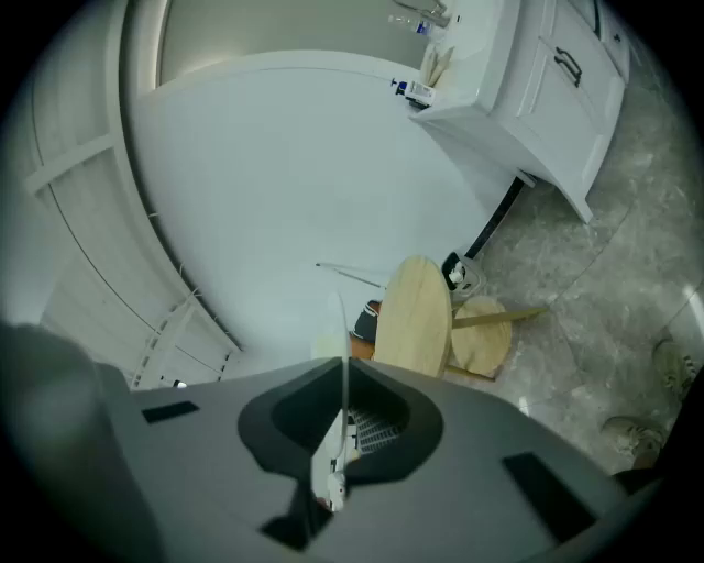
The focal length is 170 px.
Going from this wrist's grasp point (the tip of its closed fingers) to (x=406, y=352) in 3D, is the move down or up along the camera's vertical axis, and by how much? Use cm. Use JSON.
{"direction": "down", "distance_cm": 19.8}

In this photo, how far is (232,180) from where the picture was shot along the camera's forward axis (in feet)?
2.551

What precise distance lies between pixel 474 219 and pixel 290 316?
76.59 inches

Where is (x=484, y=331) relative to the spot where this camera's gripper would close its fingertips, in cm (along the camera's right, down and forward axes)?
(63.4, 19.7, 52.7)

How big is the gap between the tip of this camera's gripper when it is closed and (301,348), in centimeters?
287.6

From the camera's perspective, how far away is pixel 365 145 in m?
0.660

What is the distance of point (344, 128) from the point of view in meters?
0.605

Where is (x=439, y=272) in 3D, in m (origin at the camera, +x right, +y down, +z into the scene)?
(0.255, -0.017, 0.441)

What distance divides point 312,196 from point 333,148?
0.911 ft

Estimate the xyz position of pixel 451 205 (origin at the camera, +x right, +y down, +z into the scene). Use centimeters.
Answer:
(58.7, -42.5, 83.3)

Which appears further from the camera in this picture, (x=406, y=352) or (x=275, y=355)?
(x=275, y=355)

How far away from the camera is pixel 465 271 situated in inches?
36.42

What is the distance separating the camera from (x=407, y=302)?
60.5 centimetres

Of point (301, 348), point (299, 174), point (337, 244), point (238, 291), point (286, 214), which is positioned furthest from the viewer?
point (301, 348)

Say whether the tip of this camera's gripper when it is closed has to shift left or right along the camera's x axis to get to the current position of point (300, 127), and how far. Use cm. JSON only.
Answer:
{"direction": "left", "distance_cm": 22.5}

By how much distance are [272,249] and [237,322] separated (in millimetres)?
1741

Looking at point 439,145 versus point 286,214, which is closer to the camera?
point 439,145

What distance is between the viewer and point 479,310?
0.681m

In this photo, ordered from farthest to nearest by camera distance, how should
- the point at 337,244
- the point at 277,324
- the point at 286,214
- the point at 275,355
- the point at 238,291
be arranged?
the point at 275,355, the point at 277,324, the point at 238,291, the point at 337,244, the point at 286,214

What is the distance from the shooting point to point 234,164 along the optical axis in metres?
0.709

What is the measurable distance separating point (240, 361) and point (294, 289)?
2.782 m

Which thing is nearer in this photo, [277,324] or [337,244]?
[337,244]

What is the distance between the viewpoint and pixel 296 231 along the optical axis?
3.386 ft

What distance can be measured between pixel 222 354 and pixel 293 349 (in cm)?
154.7

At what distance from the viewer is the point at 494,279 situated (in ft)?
2.905

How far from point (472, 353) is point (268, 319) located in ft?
6.874

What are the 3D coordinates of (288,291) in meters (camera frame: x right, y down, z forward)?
(-0.582, 0.130, 1.510)
